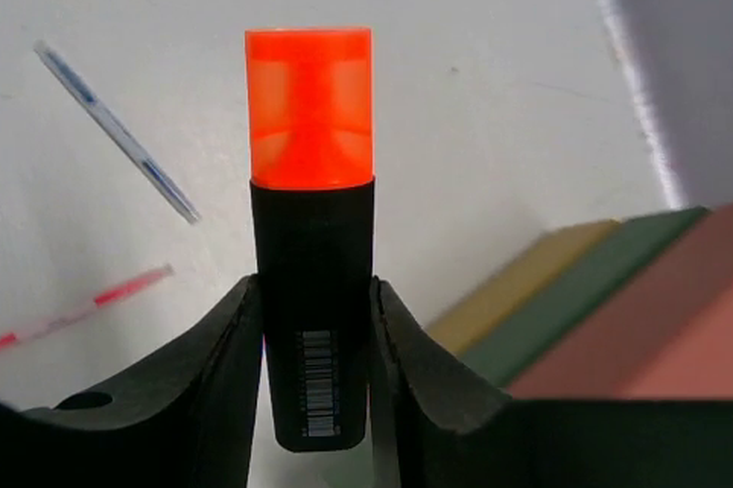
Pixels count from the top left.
Teleop here, how wide is the orange highlighter so I can set the jaws?
-> 2.6 cm
Nearer to camera: the marker located at <117, 133>, or the orange highlighter?
[A] the marker
[B] the orange highlighter
-> [B] the orange highlighter
What's the length of the vector from the orange highlighter located at <309, 76> to the marker located at <117, 133>?
[A] 150.2 cm
[B] 69.3 cm
[C] 325.7 cm
[D] 31.9 cm
-> [D] 31.9 cm
